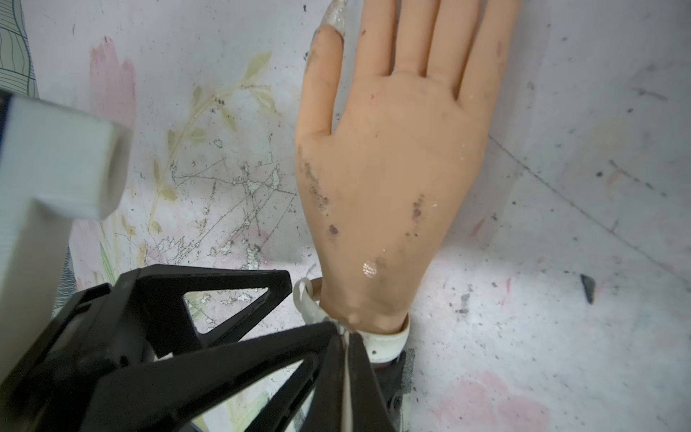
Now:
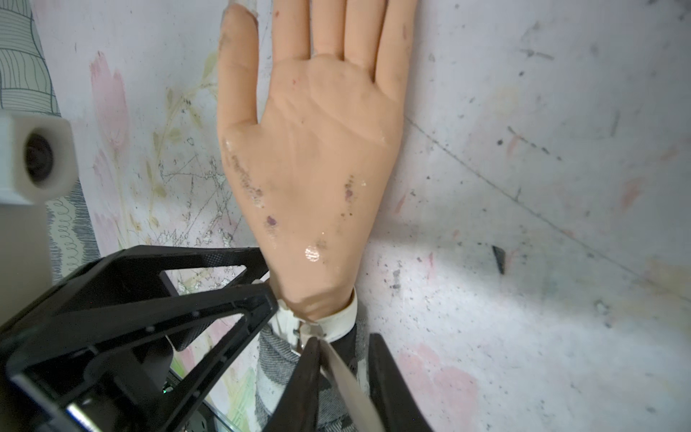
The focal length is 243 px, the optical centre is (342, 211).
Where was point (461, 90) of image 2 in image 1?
[561, 120]
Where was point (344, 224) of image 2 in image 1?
moved
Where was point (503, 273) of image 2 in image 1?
[591, 303]
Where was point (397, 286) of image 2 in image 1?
[465, 311]
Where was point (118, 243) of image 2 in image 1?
[100, 247]
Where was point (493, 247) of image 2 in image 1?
[582, 276]
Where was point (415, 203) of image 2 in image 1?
[496, 228]
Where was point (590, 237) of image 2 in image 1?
out of view
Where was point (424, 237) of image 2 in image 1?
[502, 262]
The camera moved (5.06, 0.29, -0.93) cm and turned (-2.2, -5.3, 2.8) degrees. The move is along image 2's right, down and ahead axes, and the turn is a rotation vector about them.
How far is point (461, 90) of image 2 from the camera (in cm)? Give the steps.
In image 1: (561, 120)
Lens distortion: small, but non-square pixels can throw off triangulation
Estimated depth ≈ 10.2 cm
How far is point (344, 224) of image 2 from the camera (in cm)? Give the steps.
In image 1: it moved, so can't triangulate
Estimated depth ≈ 10.7 cm
